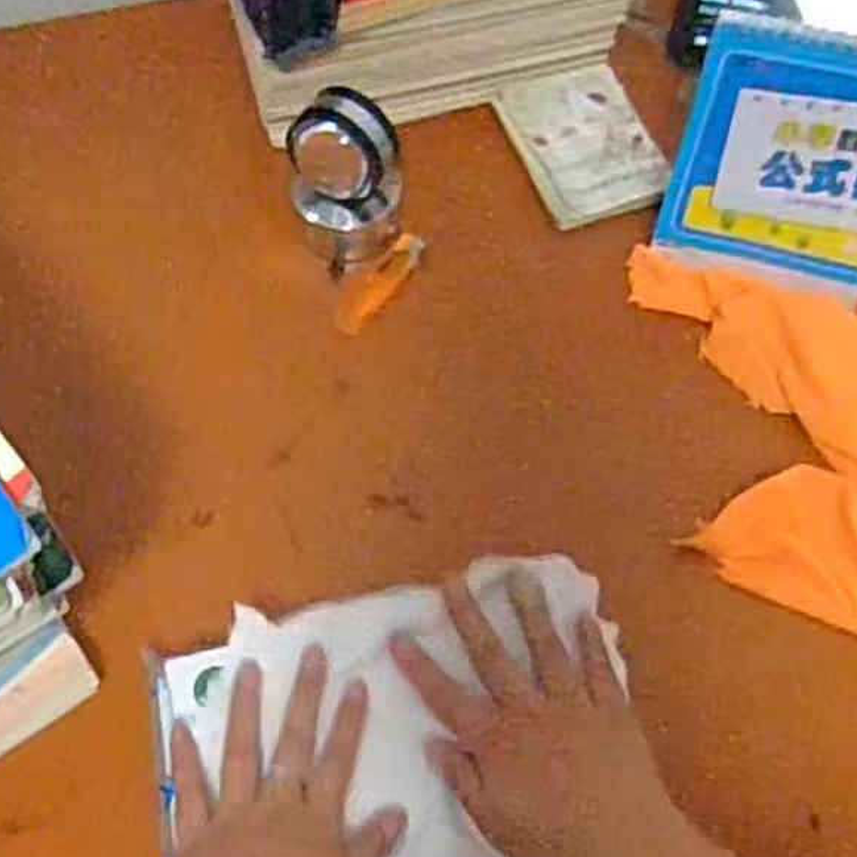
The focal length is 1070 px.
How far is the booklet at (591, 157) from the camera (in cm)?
75.5
